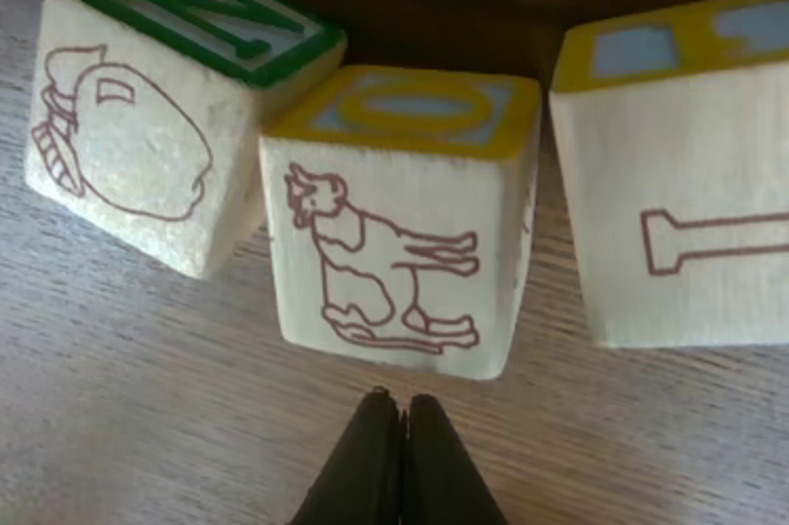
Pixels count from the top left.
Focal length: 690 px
1. For the fingers to point straight at the blank-topped block seen at (724,95), how much horizontal and vertical travel is needed? A rough figure will do.
3 centimetres to the right; 5 centimetres up
